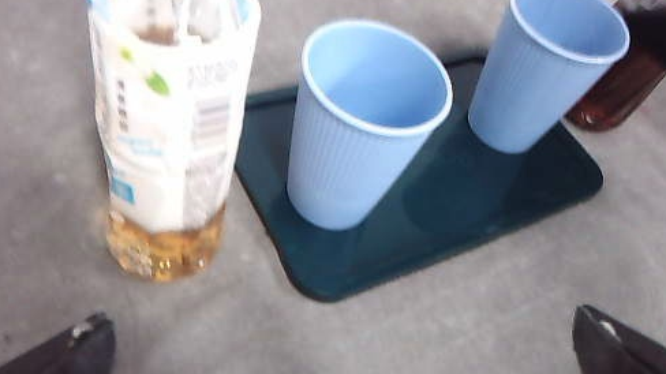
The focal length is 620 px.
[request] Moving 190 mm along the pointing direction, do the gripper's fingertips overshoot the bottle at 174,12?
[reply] Yes
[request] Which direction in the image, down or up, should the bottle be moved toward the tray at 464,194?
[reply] Down
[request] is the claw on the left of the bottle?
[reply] No
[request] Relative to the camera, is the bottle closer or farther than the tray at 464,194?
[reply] Closer
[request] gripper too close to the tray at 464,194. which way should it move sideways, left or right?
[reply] Left
